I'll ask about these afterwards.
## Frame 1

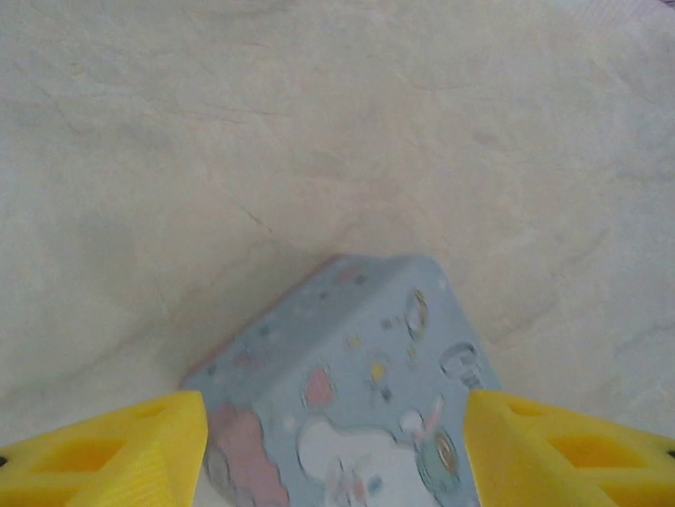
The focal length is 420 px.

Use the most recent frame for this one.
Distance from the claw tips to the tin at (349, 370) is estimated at 3 in.
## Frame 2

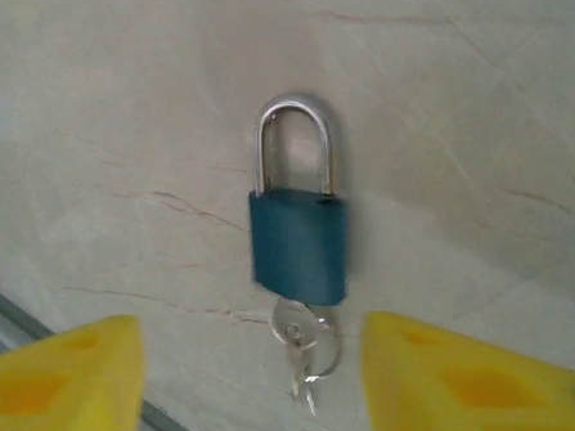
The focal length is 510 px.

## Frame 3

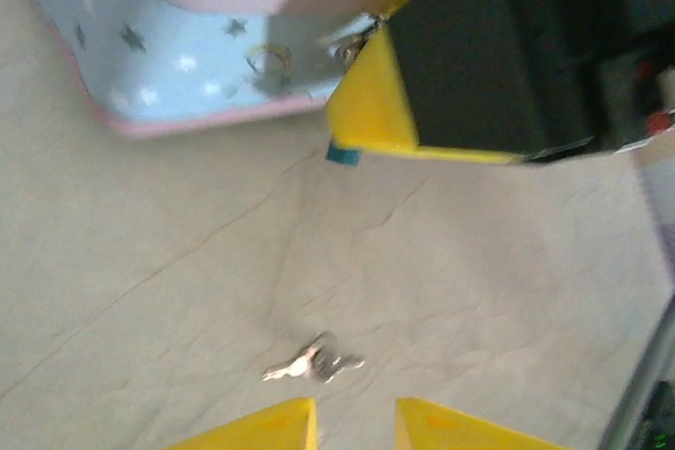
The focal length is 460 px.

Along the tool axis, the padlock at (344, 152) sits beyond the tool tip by 4 in.
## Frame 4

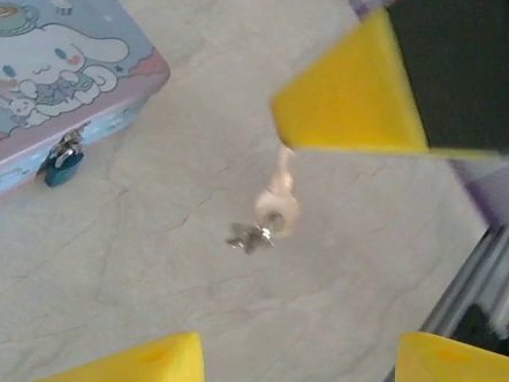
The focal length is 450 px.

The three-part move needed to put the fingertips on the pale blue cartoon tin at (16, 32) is 7 in left, 1 in up and 9 in forward.
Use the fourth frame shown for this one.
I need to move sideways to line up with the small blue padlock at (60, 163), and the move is 6 in left.
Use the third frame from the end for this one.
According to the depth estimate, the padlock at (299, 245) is 5 in from the camera.
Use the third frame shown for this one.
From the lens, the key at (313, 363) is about 8 in away.
